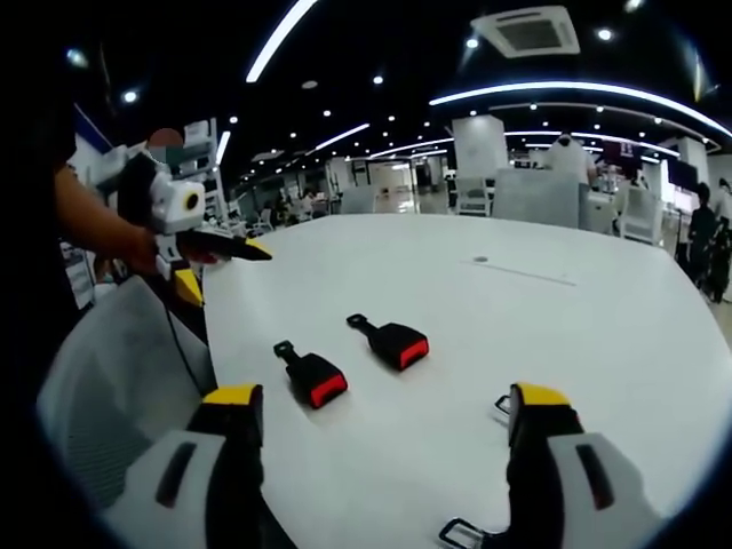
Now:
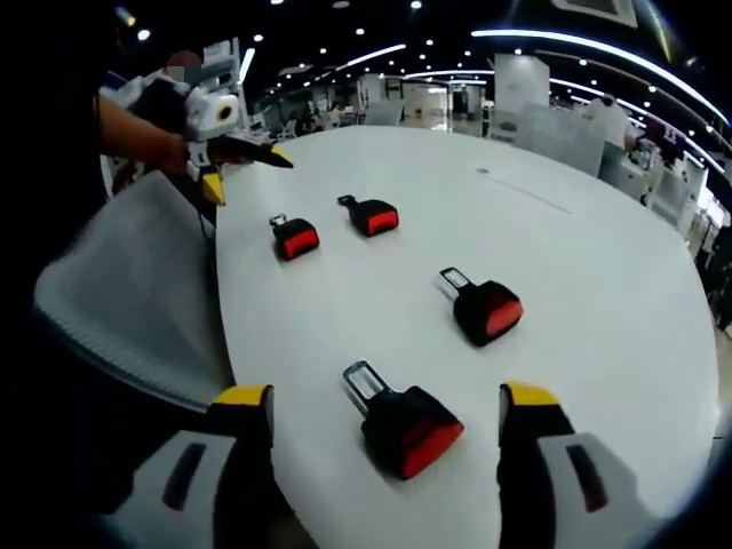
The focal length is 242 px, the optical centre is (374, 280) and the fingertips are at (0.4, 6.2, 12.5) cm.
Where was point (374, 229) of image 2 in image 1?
[405, 362]
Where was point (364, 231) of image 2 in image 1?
[393, 364]
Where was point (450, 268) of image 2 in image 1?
[502, 397]
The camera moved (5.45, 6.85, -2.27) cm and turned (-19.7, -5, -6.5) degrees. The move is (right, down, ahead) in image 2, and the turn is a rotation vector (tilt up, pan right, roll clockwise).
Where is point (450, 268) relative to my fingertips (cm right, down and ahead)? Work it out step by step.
Match in image 1: (502, 397)
Lens distortion: too large to triangulate
Estimated depth ≈ 24.9 cm
Right of the camera ≈ 8.0 cm
Down from the camera ≈ -1.3 cm
Offset = (right, down, depth) − fingertips = (8.0, -1.3, 24.9) − (0.4, 6.2, 12.5) = (7.6, -7.5, 12.4) cm
Between the fingers? no
